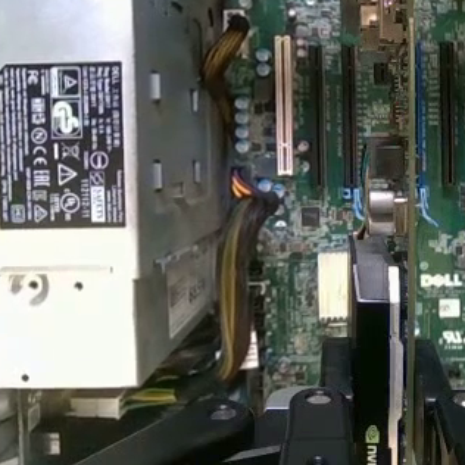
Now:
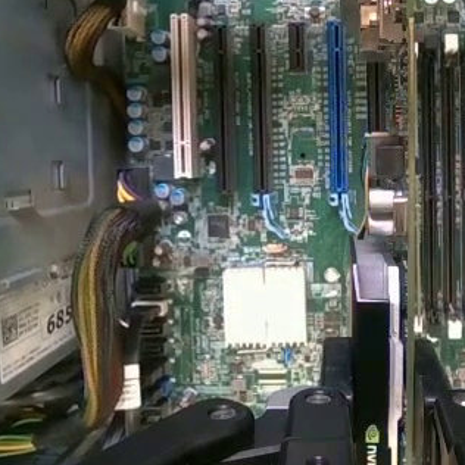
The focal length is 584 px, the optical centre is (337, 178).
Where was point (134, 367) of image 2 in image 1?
[254, 333]
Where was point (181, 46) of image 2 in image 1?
[284, 63]
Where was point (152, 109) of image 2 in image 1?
[254, 116]
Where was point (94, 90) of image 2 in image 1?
[211, 100]
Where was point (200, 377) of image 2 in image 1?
[293, 347]
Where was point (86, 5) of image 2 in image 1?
[207, 28]
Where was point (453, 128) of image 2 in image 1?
out of view
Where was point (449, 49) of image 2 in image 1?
out of view
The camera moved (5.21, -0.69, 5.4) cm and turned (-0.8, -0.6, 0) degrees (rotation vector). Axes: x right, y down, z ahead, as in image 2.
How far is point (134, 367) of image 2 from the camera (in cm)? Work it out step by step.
In image 1: (254, 333)
Lens distortion: small
Without the rotation = (254, 333) rotated by (0.8, 0.6, 0) degrees = (261, 324)
Shift in x = 261 - 134 = 127 px
Pixels from centre = 261 - 337 = -76 px
Depth = (focal length * move right - pixels from centre * move ahead) / shift = (584 * 5.21 - (-76) * 5.4) / 127 = (3042.64 - (-410.4)) / 127 = 3453.04 / 127 = 27.2 cm
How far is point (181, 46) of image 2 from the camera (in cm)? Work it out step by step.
In image 1: (284, 63)
Lens distortion: small
Without the rotation = (284, 63) rotated by (0.8, 0.6, 0) degrees = (290, 55)
Shift in x = 290 - 181 = 109 px
Pixels from centre = 290 - 337 = -47 px
Depth = (focal length * move right - pixels from centre * move ahead) / shift = (584 * 5.21 - (-47) * 5.4) / 109 = (3042.64 - (-253.8)) / 109 = 3296.44 / 109 = 30.2 cm
